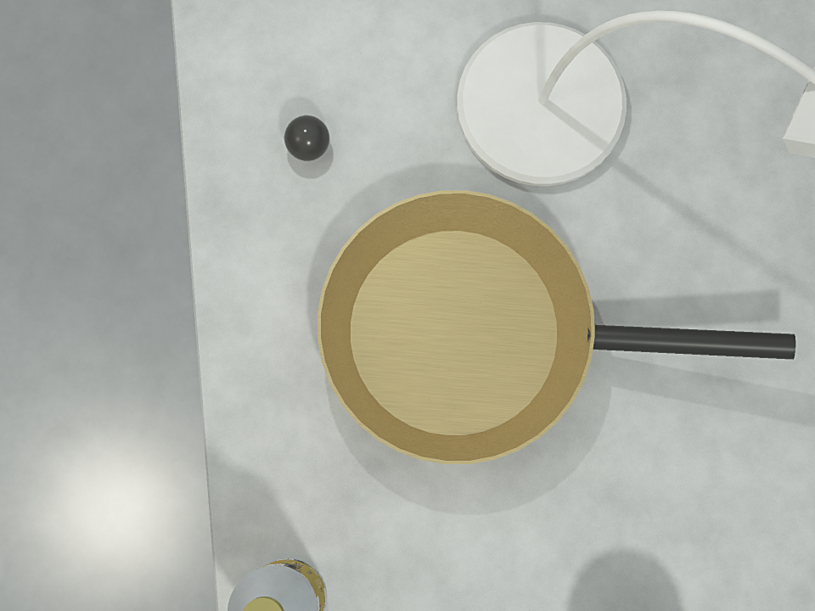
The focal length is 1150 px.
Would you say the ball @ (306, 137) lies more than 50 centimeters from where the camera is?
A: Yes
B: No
A
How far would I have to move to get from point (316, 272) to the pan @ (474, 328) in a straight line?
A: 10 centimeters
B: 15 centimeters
B
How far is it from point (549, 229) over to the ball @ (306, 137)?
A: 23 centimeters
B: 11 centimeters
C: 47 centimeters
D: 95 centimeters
A
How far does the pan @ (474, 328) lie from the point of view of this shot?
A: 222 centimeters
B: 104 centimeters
B
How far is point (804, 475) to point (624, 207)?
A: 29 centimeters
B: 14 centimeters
A
